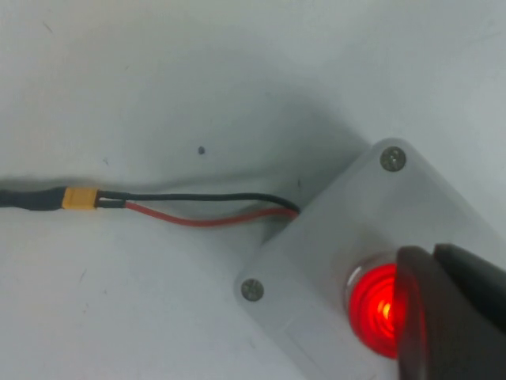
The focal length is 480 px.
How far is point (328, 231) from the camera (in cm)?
15.2
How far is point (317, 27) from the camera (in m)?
0.216
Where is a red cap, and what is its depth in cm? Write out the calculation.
Position in the image: (378, 309)
Endpoints: (372, 269), (372, 349)
Apparent span = 349 − 269 = 80 px
Actual span ≈ 2.3 cm
Depth = focal length × actual span ÷ apparent span = 480 × 2.3 ÷ 80 = 13.8 cm
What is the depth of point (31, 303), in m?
0.242
